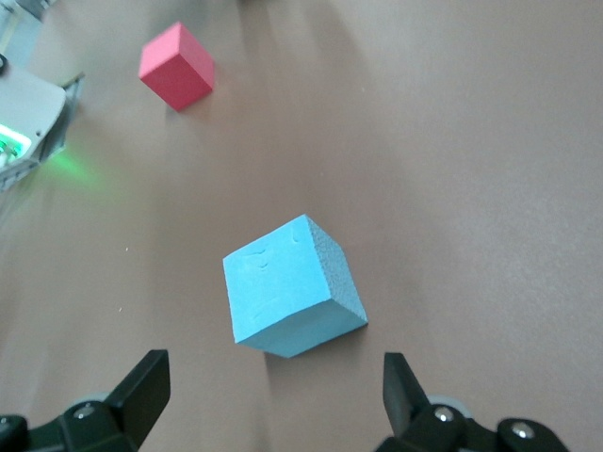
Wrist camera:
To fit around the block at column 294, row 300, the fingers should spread 3.3 inches.
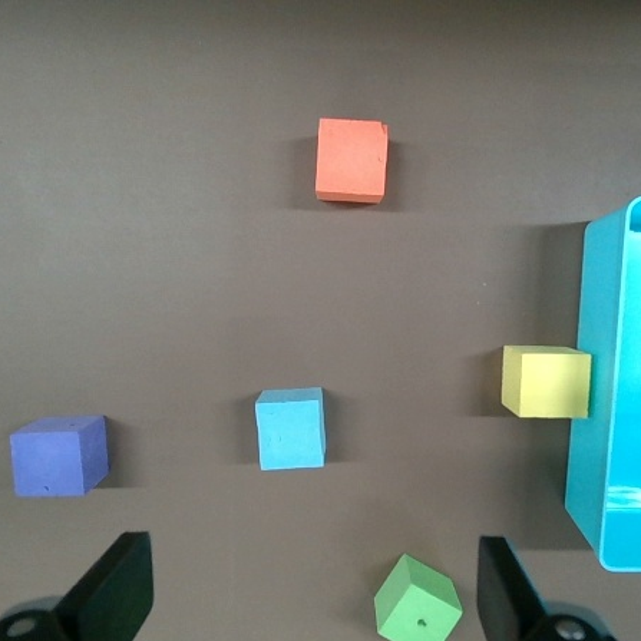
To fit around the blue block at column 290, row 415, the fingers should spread 2.3 inches.
